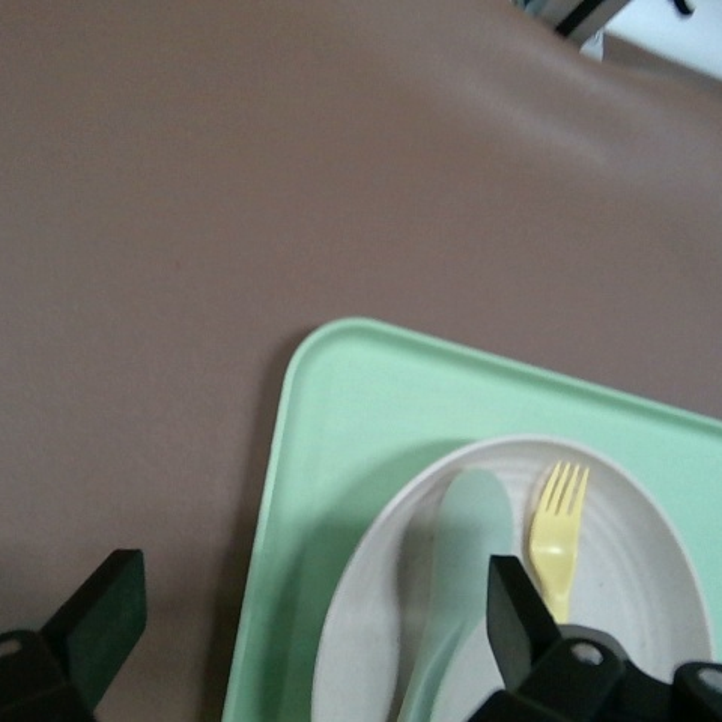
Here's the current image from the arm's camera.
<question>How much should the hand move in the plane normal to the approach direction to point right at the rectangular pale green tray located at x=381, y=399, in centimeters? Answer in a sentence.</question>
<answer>The gripper should go 2.2 centimeters to the right and 4.0 centimeters up.</answer>
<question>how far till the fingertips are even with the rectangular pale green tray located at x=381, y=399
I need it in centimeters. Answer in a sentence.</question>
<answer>The approach depth from the fingertips to the rectangular pale green tray located at x=381, y=399 is about 10.0 centimeters.</answer>
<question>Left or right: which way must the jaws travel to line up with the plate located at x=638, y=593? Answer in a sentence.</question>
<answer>Relative to the end effector, the plate located at x=638, y=593 falls on the right.</answer>
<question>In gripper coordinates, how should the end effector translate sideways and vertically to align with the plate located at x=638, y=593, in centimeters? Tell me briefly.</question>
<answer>You'd move 14.5 centimeters to the right and 5.4 centimeters down.</answer>
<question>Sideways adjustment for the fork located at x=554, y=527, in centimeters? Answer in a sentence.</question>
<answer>Laterally, the fork located at x=554, y=527 lies away from the gripper tips by 10.2 centimeters to the right.</answer>
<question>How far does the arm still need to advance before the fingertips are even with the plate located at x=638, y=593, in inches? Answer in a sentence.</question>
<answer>Moving straight along its axis, the tool tip reaches the level of the plate located at x=638, y=593 after 4.2 inches.</answer>
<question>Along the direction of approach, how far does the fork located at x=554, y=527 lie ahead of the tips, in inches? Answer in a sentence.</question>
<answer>The along-axis distance from the fingertips to the fork located at x=554, y=527 works out to 3.9 inches.</answer>
